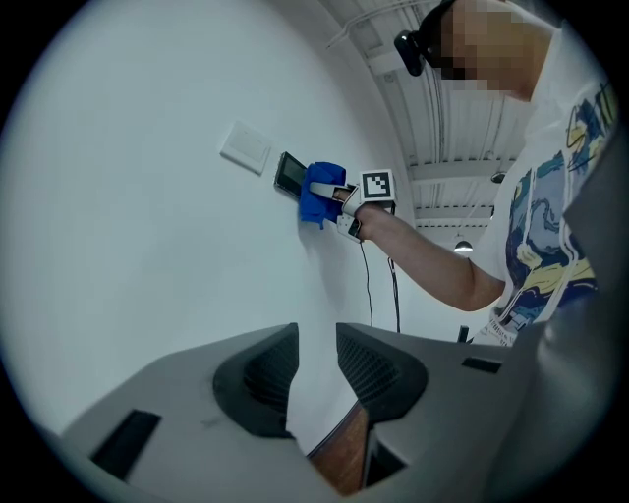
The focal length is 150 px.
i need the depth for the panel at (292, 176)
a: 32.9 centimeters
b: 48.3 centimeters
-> a
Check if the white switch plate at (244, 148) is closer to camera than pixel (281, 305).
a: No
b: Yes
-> b
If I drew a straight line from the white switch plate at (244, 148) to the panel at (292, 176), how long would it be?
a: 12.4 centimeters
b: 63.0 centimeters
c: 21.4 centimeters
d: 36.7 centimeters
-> a
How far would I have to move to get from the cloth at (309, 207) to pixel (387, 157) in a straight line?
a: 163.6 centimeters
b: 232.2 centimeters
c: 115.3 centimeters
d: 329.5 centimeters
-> c
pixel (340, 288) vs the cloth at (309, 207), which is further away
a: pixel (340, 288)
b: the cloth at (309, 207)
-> a
